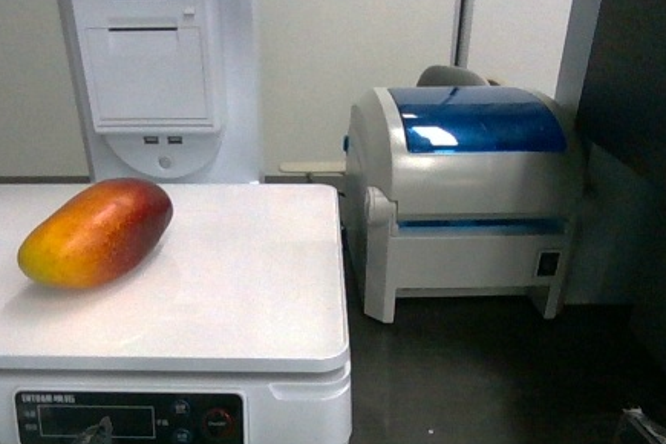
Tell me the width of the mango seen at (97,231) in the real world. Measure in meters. 0.059
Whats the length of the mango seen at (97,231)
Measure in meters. 0.106
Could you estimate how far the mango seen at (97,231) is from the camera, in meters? 0.386
